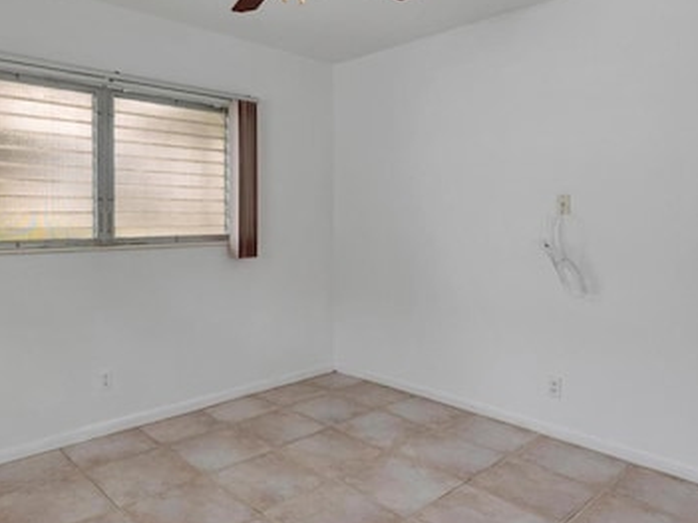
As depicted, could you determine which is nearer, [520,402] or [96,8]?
[96,8]

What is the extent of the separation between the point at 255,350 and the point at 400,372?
110 centimetres

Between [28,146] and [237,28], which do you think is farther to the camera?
[237,28]

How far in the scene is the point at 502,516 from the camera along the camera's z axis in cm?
264

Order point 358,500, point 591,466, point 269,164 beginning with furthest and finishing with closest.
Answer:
point 269,164 > point 591,466 > point 358,500

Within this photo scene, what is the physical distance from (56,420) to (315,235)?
7.56ft

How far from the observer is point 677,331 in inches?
121

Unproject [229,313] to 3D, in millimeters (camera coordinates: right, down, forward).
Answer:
(-866, 359, 3909)

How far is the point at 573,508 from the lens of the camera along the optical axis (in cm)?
275

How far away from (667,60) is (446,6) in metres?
1.20

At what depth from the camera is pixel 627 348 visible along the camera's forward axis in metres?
3.24

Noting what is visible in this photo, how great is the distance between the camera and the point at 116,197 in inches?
126

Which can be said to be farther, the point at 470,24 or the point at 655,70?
the point at 470,24

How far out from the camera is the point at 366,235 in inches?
175

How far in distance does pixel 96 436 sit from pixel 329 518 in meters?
1.56

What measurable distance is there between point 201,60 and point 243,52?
1.25 feet

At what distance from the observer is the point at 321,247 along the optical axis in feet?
15.1

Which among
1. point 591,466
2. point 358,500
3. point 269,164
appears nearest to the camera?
point 358,500

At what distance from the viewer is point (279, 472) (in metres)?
2.94

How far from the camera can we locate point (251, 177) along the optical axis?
12.6 feet

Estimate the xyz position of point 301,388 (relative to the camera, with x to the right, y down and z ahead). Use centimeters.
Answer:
(-39, 94, 428)

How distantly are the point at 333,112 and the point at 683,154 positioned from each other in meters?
2.52

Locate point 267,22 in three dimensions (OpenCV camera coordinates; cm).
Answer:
(-54, -157, 344)
